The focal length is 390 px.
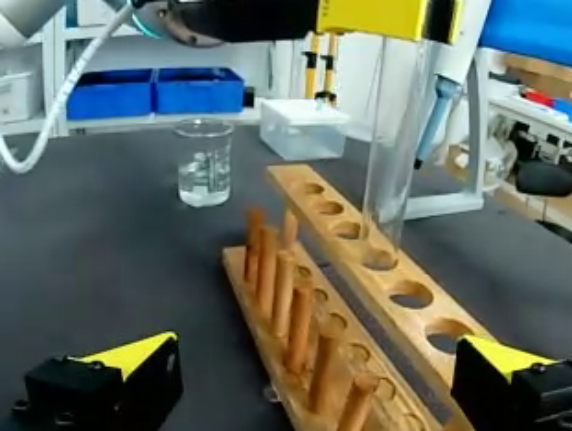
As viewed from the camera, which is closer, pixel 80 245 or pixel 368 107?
pixel 80 245

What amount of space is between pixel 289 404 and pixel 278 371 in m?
0.024

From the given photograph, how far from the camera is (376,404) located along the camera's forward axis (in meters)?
0.190

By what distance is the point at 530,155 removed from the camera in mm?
2681

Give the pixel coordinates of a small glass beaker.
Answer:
(205, 164)

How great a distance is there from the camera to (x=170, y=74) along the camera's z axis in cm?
199.6

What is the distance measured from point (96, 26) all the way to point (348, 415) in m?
1.794

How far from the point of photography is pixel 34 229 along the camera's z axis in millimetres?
347

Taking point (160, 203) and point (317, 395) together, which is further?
point (160, 203)

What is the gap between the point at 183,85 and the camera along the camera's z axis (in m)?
1.606

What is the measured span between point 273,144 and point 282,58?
1.732m

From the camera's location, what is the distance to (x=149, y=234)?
0.359 meters

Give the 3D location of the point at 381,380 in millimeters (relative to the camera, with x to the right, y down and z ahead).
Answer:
(53, 95, 204)

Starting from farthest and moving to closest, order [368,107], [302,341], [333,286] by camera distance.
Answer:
[368,107]
[333,286]
[302,341]

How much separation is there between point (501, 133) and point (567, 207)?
33.41 inches

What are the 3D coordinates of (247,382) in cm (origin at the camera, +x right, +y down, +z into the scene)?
(-2.5, 10.0, 21.8)

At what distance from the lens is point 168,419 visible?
7.40 inches

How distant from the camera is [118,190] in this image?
17.38 inches
